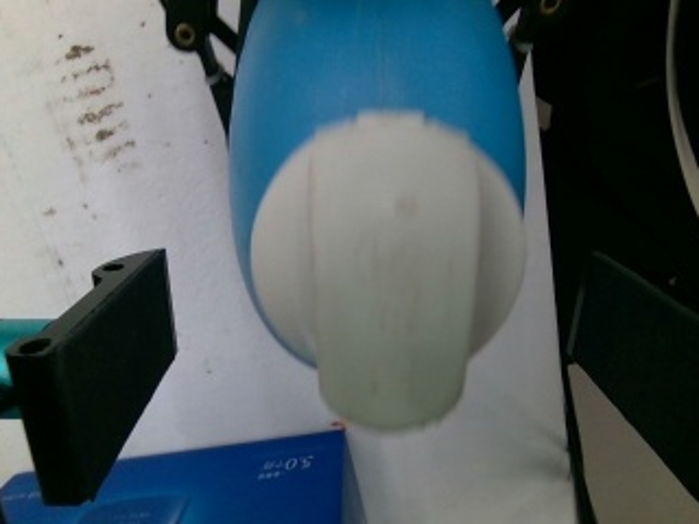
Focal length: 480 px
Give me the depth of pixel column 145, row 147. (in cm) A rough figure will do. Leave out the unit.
27
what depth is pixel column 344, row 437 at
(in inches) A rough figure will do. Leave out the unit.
12
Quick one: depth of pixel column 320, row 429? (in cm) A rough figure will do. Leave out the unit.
32
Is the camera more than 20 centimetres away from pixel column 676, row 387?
no
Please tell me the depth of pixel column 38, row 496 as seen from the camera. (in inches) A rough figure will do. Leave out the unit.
12
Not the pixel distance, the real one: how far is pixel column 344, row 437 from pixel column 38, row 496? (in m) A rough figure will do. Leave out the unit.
0.21
